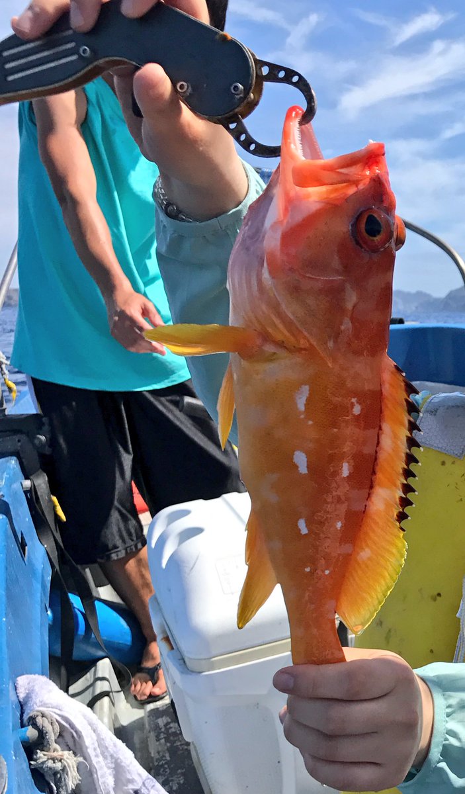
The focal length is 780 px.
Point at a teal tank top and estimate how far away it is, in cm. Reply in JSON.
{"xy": [66, 280], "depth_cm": 167.4}
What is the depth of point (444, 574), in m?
1.074
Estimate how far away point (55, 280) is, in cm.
166.9
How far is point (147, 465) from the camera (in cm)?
179.7
